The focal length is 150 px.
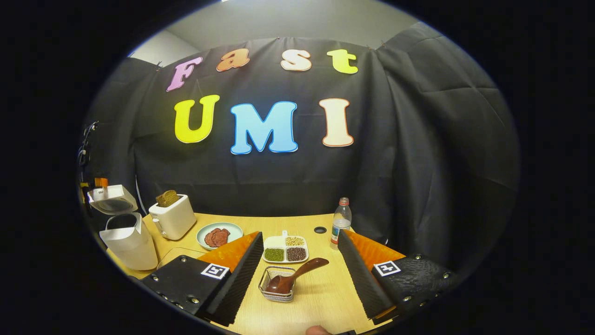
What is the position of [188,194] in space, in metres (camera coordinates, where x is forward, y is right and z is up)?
(0.714, -0.668, -0.168)

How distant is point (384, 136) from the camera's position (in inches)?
26.92

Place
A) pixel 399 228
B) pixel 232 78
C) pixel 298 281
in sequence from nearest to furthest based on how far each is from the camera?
pixel 298 281 < pixel 399 228 < pixel 232 78

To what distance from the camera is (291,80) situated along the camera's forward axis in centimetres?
69.3

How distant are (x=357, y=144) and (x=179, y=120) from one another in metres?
1.06

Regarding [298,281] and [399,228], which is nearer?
[298,281]

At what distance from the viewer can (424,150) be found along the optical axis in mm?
518

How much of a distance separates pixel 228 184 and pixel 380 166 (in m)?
0.81

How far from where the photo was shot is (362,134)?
0.74 metres

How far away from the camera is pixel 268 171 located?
740 mm

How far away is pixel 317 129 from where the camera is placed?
0.73m

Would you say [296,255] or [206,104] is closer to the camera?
[296,255]

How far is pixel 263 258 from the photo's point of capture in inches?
15.48

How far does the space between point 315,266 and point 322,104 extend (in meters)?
0.78

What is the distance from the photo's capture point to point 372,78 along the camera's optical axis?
27.01 inches

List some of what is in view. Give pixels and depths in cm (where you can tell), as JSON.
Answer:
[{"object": "wooden table", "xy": [320, 298]}, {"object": "chopstick holder", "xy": [278, 297]}, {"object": "toaster", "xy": [172, 216]}, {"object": "plate", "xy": [235, 230], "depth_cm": 54.7}, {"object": "rice cooker", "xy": [124, 237]}, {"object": "wooden spoon", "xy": [315, 264], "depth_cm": 21.2}]

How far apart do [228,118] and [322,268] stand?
86.0 cm

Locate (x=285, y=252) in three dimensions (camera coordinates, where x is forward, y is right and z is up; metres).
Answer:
(0.430, -0.045, -0.315)
